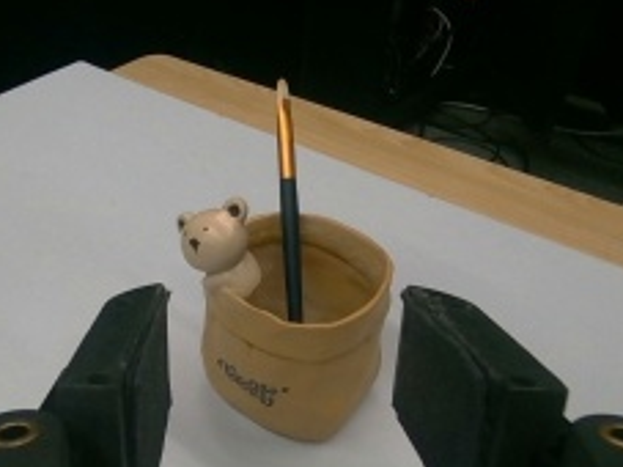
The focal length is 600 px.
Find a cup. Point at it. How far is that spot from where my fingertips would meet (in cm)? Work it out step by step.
Where the fingertips would meet: at (285, 356), depth ≈ 11.2 cm
Cup: at (289, 369), depth ≈ 23.9 cm
Ahead = object depth - fingertip depth = 23.9 - 11.2 = 12.7 cm
Right of the fingertips ≈ 1.2 cm
Down from the fingertips ≈ 1.3 cm
Total distance = √(ahead² + right² + down²) = √(12.7² + 1.2² + 1.3²) = 12.8 cm
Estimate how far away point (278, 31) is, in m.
1.294
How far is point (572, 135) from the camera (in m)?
1.783
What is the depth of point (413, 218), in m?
0.395
